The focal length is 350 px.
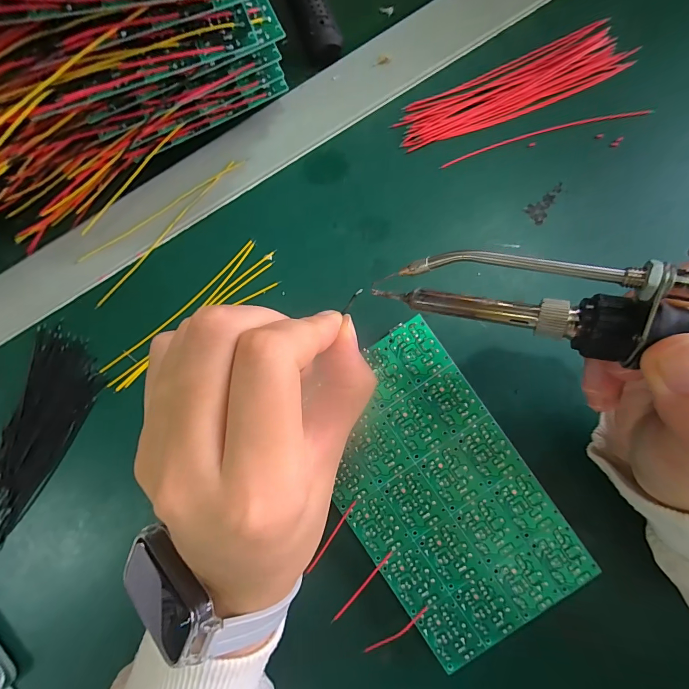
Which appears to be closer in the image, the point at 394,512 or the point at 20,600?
the point at 394,512

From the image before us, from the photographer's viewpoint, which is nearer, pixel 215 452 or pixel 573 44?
pixel 215 452

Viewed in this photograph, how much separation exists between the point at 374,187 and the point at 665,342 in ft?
0.58

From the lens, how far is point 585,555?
191 mm

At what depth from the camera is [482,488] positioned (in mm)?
198

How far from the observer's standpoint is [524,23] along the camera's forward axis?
221 mm

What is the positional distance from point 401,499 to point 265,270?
16.1 cm

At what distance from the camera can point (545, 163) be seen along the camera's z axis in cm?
21.5

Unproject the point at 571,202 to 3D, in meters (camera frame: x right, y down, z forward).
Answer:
(0.138, -0.085, 0.211)

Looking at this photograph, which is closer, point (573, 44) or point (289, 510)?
point (289, 510)

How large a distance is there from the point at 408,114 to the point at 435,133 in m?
0.02

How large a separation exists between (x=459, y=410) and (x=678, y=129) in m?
0.22

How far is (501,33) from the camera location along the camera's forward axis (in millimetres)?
222

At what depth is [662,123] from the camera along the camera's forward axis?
208 mm

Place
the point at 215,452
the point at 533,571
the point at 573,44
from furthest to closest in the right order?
1. the point at 573,44
2. the point at 533,571
3. the point at 215,452

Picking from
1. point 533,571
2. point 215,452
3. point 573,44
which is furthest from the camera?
point 573,44

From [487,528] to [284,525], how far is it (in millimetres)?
150

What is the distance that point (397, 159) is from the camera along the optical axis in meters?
0.22

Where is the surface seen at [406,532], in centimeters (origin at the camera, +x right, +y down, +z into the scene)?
(3.6, 10.8, 20.1)

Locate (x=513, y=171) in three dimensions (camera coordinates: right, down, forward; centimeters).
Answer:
(10.5, -10.7, 21.7)

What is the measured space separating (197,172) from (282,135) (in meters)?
0.06

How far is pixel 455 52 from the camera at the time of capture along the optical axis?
0.22 m

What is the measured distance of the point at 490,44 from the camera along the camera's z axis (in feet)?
0.73
